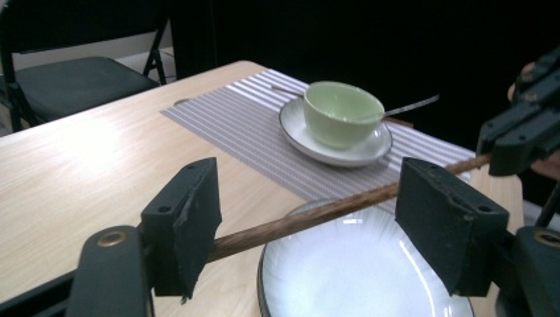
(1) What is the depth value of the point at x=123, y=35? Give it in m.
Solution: 0.844
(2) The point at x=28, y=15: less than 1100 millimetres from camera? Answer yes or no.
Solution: Yes
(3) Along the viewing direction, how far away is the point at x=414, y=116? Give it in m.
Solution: 1.172
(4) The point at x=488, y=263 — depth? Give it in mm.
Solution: 67
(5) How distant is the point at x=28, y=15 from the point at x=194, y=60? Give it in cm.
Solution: 98.4
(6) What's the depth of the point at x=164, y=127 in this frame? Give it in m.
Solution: 0.428
